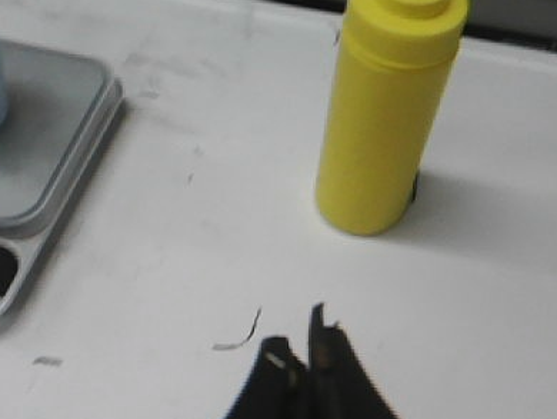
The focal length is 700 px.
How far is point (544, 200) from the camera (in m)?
0.495
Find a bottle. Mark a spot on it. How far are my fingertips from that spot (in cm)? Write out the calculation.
Where the fingertips would meet: pixel (311, 388), depth ≈ 11.7 cm
Bottle: pixel (406, 12), depth ≈ 33.4 cm
Forward = object depth − fingertip depth = 33.4 − 11.7 = 21.7 cm
Right of the fingertips ≈ 5.1 cm
Down from the fingertips ≈ -11.8 cm
Straight-line distance = √(forward² + right² + down²) = √(21.7² + 5.1² + (-11.8)²) = 25.2 cm
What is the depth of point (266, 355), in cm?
10.4
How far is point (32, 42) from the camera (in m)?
0.557
